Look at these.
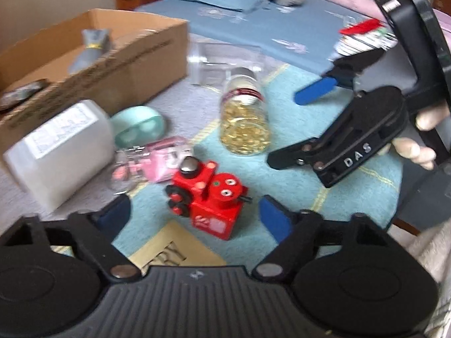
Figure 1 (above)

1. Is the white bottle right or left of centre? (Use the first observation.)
left
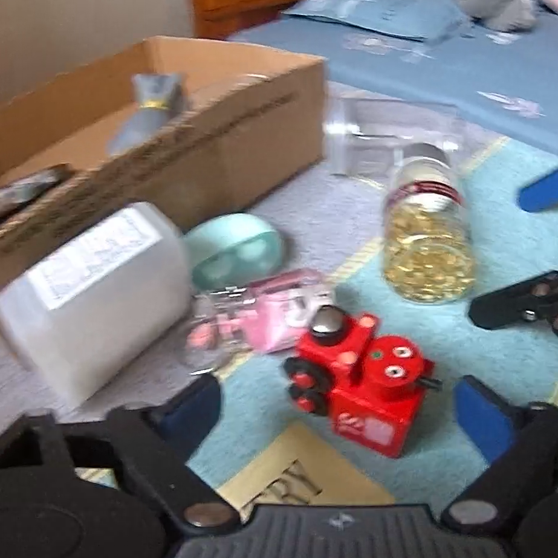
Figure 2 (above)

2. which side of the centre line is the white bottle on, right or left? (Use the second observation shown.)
left
